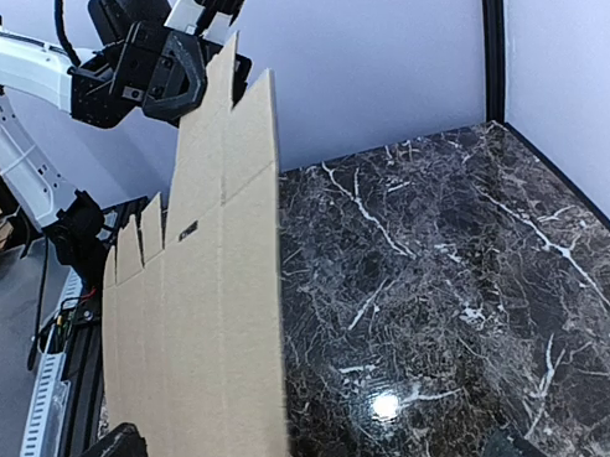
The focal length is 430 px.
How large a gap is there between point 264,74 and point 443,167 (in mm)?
560

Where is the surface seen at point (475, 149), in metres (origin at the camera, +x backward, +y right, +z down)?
(-0.690, 0.295, -0.139)

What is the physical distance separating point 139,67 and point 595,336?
0.508m

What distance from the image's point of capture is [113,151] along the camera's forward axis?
2.472ft

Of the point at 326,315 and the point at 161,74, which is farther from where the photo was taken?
the point at 326,315

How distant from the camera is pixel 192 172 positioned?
8.66 inches

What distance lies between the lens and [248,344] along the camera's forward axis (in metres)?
0.132

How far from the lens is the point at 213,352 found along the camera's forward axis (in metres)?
0.156

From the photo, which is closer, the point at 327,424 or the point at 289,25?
the point at 327,424

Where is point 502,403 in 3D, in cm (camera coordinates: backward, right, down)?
(-35.9, 19.2, 17.0)

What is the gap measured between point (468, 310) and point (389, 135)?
0.444m

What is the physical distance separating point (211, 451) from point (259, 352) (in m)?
0.059

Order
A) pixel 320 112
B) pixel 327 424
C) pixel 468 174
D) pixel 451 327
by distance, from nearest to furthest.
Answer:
pixel 327 424 < pixel 451 327 < pixel 468 174 < pixel 320 112

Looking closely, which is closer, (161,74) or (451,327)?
(161,74)

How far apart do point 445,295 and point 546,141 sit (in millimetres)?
381

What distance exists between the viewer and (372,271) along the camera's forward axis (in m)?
0.531

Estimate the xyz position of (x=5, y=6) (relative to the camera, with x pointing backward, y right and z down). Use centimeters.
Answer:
(-53.4, -51.1, -38.0)

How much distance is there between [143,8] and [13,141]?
29.4 centimetres

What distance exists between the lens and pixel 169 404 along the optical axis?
200 mm

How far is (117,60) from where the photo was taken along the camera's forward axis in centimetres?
36.0

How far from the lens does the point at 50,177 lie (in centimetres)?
51.4

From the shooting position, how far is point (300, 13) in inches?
25.10

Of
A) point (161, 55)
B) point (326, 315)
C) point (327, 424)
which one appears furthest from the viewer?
point (326, 315)
